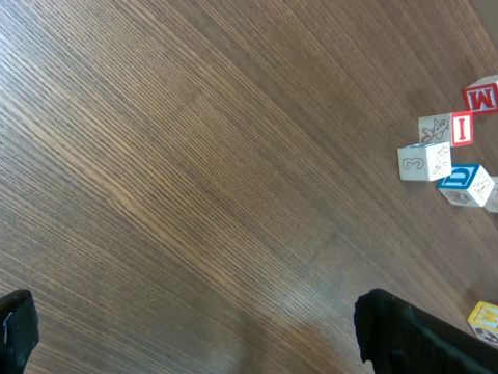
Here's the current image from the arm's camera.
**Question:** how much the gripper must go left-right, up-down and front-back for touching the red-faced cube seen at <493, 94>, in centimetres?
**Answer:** 28.1 cm right, 1.2 cm up and 26.0 cm forward, relative to the hand.

